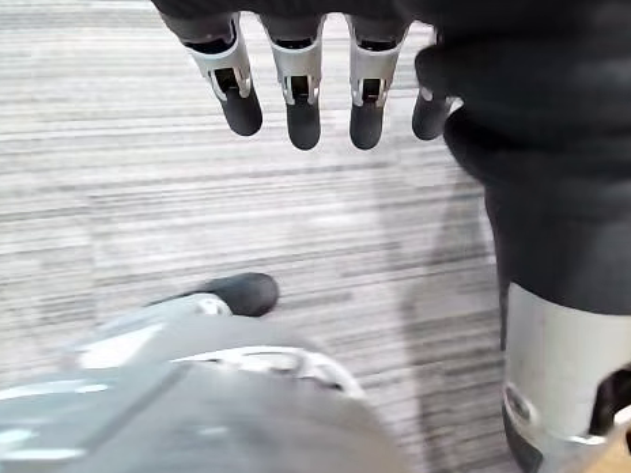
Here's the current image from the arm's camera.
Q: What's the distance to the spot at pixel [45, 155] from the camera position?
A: 0.588 metres.
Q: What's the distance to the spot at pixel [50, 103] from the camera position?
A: 0.607 metres.
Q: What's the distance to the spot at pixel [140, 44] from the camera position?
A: 0.644 metres.
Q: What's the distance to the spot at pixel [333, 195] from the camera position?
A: 0.610 metres.
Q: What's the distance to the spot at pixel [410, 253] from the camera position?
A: 0.596 metres.
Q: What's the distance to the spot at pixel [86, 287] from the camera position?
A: 0.547 metres.
